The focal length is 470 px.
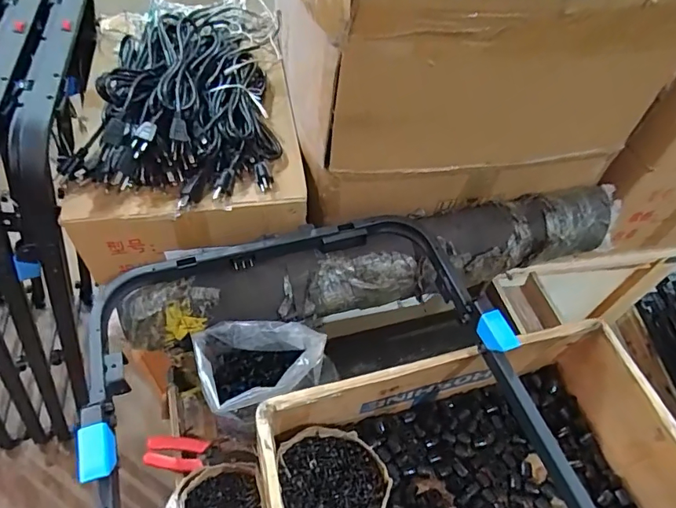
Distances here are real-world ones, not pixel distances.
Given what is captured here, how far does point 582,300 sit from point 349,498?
89.7 centimetres

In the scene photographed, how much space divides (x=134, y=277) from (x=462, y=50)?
51.2cm

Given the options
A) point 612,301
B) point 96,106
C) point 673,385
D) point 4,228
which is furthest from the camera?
point 673,385

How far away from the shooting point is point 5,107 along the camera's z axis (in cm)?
61.9

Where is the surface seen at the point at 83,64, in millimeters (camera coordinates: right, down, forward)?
(-499, -370, 924)

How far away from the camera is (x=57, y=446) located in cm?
131.2

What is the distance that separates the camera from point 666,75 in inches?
27.10

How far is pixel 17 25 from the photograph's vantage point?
2.420 ft

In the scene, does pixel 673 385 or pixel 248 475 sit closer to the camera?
pixel 248 475

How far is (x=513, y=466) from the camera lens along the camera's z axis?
28.28 inches

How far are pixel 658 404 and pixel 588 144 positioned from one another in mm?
400

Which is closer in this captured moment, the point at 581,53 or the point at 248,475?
the point at 581,53

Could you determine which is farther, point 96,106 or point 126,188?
point 96,106

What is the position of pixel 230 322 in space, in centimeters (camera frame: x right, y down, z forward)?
(-15.8, 10.0, 69.1)

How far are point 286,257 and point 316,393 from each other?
0.208m

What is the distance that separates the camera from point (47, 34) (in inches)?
27.79

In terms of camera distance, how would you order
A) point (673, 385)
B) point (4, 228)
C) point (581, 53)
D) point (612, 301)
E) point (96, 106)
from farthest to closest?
point (673, 385) → point (612, 301) → point (96, 106) → point (4, 228) → point (581, 53)

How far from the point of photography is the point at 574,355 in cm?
75.4

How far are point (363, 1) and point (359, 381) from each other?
0.449 m

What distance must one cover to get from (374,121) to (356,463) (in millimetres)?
472

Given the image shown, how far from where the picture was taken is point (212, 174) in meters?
0.709

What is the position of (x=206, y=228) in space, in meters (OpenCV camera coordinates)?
(-0.194, -0.038, 0.698)

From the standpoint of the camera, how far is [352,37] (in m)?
0.538
